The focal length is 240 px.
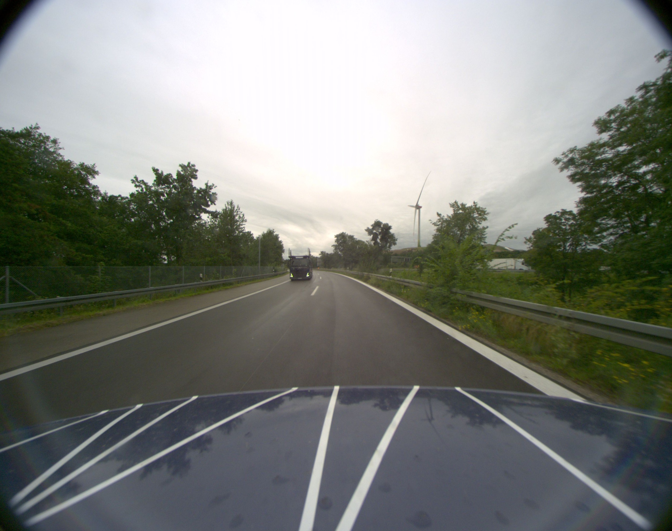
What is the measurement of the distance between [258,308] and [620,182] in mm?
23743

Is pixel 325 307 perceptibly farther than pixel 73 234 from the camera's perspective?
No

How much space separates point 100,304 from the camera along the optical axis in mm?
9874

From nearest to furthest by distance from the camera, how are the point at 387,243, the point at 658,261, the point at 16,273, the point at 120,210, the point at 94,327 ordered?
1. the point at 94,327
2. the point at 658,261
3. the point at 16,273
4. the point at 120,210
5. the point at 387,243

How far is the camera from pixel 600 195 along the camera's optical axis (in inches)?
639

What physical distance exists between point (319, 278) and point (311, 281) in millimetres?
4504

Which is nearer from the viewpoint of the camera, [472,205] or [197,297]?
[197,297]

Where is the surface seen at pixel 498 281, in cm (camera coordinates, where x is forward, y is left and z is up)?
(548, -374, -32)

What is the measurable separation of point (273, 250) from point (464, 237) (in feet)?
151

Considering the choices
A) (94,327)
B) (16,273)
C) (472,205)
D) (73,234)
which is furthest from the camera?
(472,205)

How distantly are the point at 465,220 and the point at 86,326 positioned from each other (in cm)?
2973

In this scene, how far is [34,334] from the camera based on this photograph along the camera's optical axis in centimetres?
681

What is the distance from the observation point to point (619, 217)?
1511cm

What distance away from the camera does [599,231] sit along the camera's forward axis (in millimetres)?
15655

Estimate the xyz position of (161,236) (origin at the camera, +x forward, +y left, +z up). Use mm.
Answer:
(20537, 15302, 2755)

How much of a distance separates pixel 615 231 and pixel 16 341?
27389mm

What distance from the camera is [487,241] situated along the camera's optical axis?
29963 mm

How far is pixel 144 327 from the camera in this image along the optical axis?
293 inches

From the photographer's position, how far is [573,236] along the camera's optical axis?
1287 inches

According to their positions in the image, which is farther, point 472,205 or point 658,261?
point 472,205

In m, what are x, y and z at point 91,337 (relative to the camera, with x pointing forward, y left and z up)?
(6.41, 6.68, -1.87)

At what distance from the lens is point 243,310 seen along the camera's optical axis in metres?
9.58

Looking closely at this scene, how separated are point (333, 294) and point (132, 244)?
1619 centimetres
